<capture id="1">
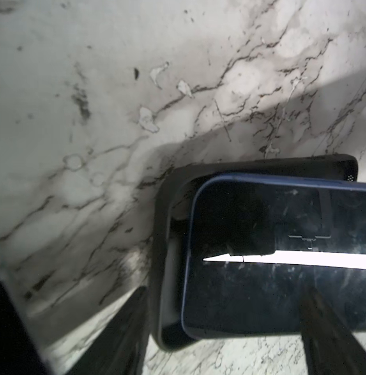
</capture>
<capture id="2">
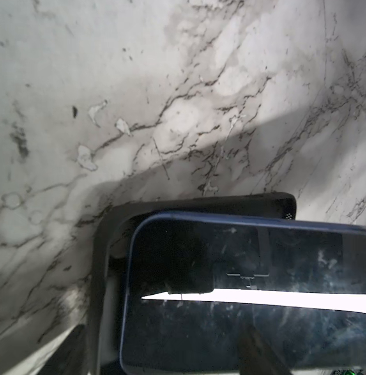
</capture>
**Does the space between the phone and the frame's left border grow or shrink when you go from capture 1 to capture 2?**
shrink

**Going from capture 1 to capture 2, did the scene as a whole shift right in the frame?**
no

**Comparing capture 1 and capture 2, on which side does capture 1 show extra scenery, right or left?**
left

